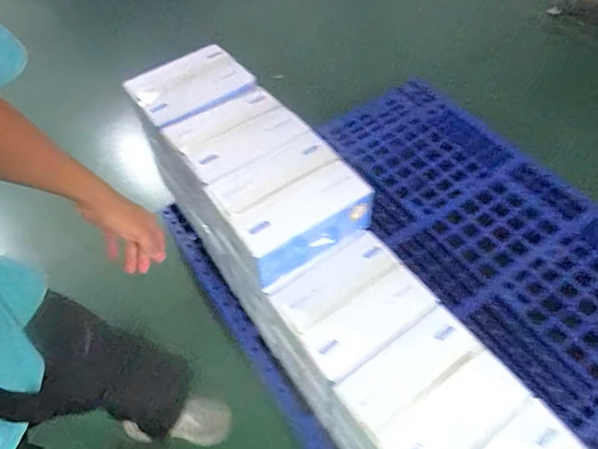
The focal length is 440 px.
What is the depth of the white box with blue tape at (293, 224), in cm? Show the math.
Endpoints: (249, 253), (369, 185)
True size ~ 25.4 cm
Size in the image = sqrt((369 - 249)**2 + (253 - 185)**2) = 138 px
Depth = focal length * true size / size in the image = 440 * 25.4 / 138 = 81.0 cm
